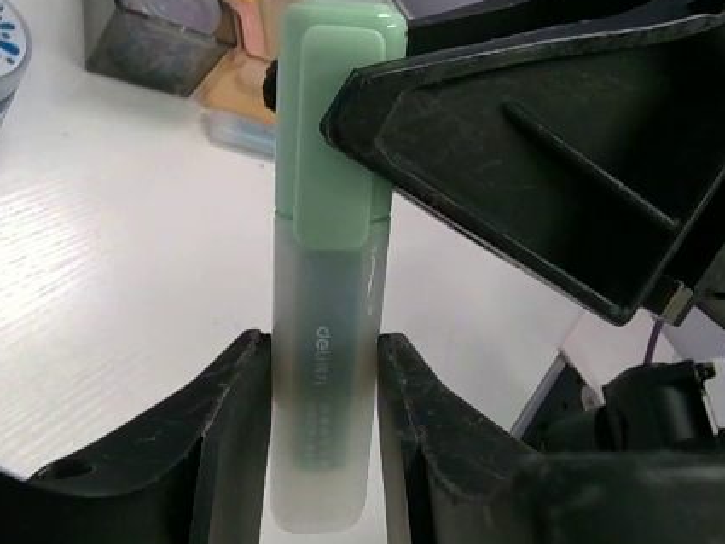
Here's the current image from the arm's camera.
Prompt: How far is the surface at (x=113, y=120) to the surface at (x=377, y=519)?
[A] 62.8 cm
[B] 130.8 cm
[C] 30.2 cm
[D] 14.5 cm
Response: [C] 30.2 cm

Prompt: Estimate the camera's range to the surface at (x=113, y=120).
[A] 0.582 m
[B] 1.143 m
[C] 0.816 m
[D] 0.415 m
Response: [D] 0.415 m

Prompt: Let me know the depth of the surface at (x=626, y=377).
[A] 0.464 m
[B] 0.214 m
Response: [A] 0.464 m

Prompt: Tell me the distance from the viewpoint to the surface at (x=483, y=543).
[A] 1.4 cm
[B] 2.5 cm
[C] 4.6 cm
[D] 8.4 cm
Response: [C] 4.6 cm

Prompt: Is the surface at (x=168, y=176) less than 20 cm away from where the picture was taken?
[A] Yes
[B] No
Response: [B] No

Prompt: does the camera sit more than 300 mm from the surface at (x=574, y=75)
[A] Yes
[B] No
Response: [B] No

